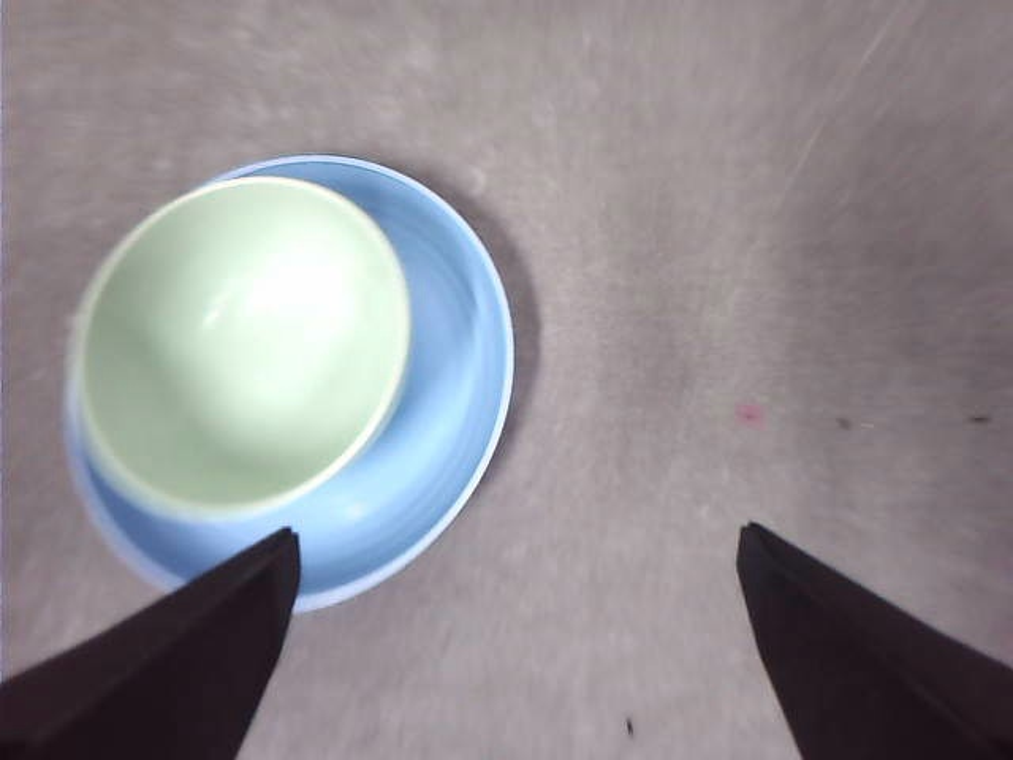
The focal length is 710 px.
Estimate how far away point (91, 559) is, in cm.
32.9
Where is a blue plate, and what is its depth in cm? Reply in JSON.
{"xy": [385, 507], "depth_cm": 31.2}
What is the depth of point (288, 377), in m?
0.336
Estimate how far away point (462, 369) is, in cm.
32.3
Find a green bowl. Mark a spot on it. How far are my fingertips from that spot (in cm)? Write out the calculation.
Where the fingertips would meet: pixel (524, 549), depth ≈ 12.3 cm
Green bowl: pixel (241, 339), depth ≈ 34.3 cm
Ahead = object depth - fingertip depth = 34.3 - 12.3 = 22.0 cm
Right of the fingertips ≈ -13.4 cm
Down from the fingertips ≈ -4.8 cm
Distance = √(ahead² + right² + down²) = √(22.0² + (-13.4)² + (-4.8)²) = 26.2 cm
